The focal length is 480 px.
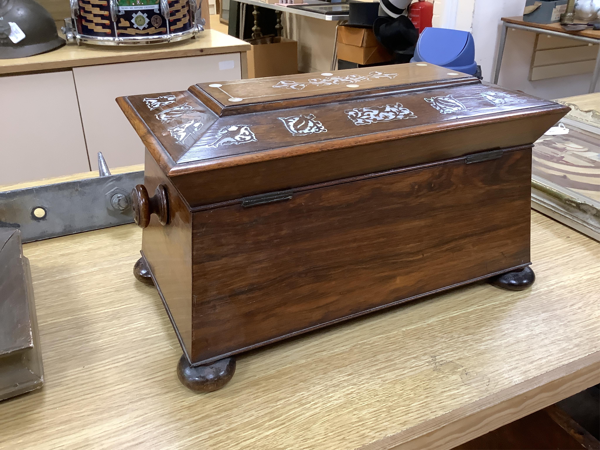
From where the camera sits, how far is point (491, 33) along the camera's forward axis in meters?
2.75

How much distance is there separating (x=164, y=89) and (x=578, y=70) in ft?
9.44

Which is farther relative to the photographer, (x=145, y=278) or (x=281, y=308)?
(x=145, y=278)

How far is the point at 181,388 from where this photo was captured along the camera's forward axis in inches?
22.1

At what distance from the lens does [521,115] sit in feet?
1.99

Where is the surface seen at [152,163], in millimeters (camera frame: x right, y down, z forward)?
(-199, -84, 642)

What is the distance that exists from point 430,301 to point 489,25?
2532 millimetres

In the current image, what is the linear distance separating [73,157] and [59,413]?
1.63 meters

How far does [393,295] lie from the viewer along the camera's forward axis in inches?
26.0

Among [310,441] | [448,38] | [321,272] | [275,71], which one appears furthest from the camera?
[275,71]

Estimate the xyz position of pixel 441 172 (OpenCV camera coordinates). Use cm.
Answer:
(19, -7, 63)

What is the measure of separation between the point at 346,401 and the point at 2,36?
186cm

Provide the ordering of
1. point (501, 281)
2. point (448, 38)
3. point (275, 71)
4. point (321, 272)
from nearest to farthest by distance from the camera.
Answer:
1. point (321, 272)
2. point (501, 281)
3. point (448, 38)
4. point (275, 71)

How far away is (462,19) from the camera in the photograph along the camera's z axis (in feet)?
8.70

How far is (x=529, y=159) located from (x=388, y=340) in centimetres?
33

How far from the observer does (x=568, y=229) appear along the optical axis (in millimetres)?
883

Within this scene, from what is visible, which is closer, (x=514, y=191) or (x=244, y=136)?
(x=244, y=136)

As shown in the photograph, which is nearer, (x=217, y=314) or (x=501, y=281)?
(x=217, y=314)

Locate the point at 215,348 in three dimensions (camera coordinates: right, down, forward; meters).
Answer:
(-0.10, 0.15, 0.56)

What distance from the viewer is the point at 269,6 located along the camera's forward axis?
10.1 feet

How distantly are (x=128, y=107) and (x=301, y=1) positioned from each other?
2.74 m

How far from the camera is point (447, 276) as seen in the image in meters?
0.69

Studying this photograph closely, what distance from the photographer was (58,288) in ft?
2.36
